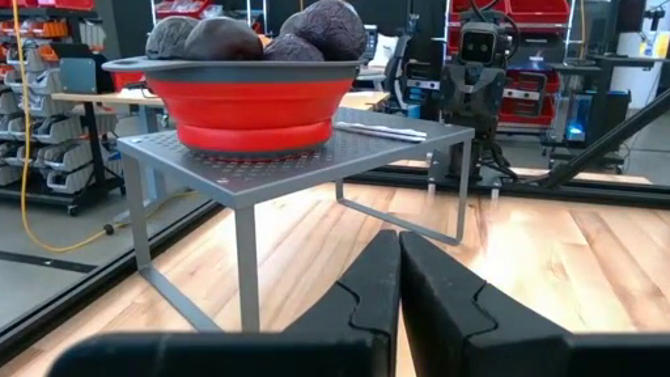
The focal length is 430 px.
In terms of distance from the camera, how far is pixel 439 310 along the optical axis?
0.069m

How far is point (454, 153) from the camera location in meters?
0.726

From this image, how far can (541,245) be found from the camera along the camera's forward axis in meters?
0.538

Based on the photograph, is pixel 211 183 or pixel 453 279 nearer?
pixel 453 279

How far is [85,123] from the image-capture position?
2.834m

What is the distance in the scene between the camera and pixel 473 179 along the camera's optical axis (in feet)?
2.370

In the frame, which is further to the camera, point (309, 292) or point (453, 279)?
point (309, 292)

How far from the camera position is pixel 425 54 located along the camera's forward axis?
4396 mm

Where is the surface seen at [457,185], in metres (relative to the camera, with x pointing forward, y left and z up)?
(0.723, -0.213, 0.006)

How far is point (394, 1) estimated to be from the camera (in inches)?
170.47

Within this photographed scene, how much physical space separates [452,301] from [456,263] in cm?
1.7

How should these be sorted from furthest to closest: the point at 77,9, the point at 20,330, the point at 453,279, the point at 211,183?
1. the point at 77,9
2. the point at 20,330
3. the point at 211,183
4. the point at 453,279

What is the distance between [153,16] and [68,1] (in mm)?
2589

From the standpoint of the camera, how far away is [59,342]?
384 millimetres

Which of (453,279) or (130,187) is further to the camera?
(130,187)

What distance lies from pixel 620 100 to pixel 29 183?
14.795 ft

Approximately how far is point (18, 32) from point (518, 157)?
3.613 metres

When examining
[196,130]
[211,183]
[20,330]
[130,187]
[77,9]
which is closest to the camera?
[211,183]

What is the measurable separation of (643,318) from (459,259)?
19.1 cm

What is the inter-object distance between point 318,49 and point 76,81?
8.568 ft

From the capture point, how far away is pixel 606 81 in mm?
3376

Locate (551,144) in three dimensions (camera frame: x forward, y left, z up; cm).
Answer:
(380.5, -201.6, 40.7)

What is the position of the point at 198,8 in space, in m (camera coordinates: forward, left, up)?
(4.717, 1.503, 1.988)
